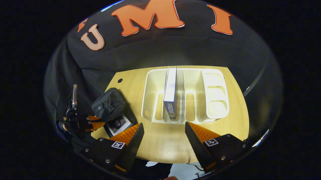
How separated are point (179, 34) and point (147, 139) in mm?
643

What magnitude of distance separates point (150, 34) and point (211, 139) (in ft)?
1.642

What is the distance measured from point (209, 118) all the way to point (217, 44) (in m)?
0.451

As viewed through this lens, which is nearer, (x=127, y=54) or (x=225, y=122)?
(x=225, y=122)

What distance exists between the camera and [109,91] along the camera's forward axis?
48.7 cm

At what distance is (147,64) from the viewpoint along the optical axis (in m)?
0.598

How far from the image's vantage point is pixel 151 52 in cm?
46.0

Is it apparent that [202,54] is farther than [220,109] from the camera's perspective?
Yes

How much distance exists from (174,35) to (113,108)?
0.575m

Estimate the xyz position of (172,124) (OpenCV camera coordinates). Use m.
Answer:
(0.055, 0.186, 0.369)

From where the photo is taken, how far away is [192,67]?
1.853 feet

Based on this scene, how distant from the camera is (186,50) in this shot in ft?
1.331

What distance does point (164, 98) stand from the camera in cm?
19.4

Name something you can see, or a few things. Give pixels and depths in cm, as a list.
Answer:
- schoolbag (109,106): 41.6 cm
- white-covered book (118,124): 36.9 cm

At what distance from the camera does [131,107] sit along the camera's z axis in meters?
0.473

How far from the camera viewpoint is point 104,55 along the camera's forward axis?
0.468m

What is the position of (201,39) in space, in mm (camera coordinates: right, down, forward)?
(218, -320, 303)

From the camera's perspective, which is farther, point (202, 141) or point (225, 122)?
point (225, 122)
